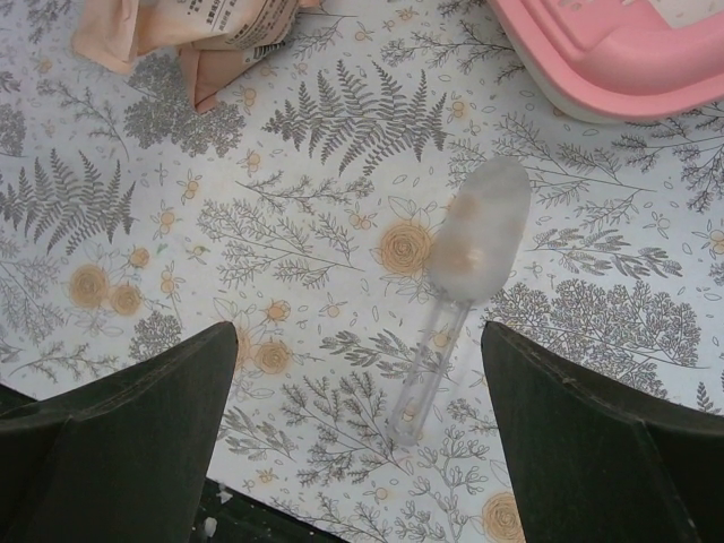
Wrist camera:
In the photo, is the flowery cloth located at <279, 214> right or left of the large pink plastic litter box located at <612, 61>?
left
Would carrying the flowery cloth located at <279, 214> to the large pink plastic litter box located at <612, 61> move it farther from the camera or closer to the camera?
closer
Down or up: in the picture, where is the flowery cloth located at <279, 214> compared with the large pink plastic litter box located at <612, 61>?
down
